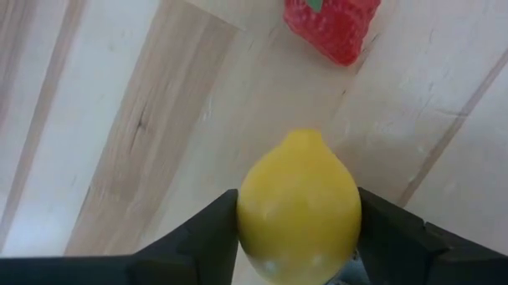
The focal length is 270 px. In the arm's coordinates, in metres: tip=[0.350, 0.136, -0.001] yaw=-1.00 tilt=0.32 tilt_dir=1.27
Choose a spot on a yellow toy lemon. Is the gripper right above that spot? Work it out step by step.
Yellow toy lemon: at (298, 208)
Where the gripper would land: (295, 197)
Gap right in the picture ≈ 0.004 m
Gap up in the picture ≈ 0.006 m (measured parallel to the ground, though from here the point appears below the landing spot)
Picture right, in the arm's axes = (cos(yaw), sin(yaw)) = (cos(-1.00), sin(-1.00)) = (0.540, -0.841)
Picture up, in the arm's axes = (-sin(yaw), cos(yaw)) = (0.841, 0.540)
Move = gap right × picture right + gap up × picture up = 0.004 × (0.540, -0.841) + 0.006 × (0.841, 0.540) = (0.007, 0.000) m
Target = tip + move = (0.350, 0.136) + (0.007, 0.000) = (0.357, 0.136) m
Distance to move = √(0.007² + 0.000²) = 0.007 m
Lined up (within 0.02 m)? 0.007 < 0.02, so yes
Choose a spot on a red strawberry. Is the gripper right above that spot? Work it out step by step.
Red strawberry: at (333, 28)
Where the gripper would land: (295, 197)
Gap right in the picture ≈ 0.013 m
Gap up in the picture ≈ 0.062 m
Picture right, in the arm's axes = (cos(yaw), sin(yaw)) = (cos(-1.00), sin(-1.00)) = (0.540, -0.841)
Picture up, in the arm's axes = (-sin(yaw), cos(yaw)) = (0.841, 0.540)
Move = gap right × picture right + gap up × picture up = 0.013 × (0.540, -0.841) + 0.062 × (0.841, 0.540) = (0.059, 0.023) m
Target = tip + move = (0.350, 0.136) + (0.059, 0.023) = (0.409, 0.159) m
Distance to move = √(0.059² + 0.023²) = 0.063 m
Lined up (within 0.02 m)? 0.063 ≥ 0.02, so no
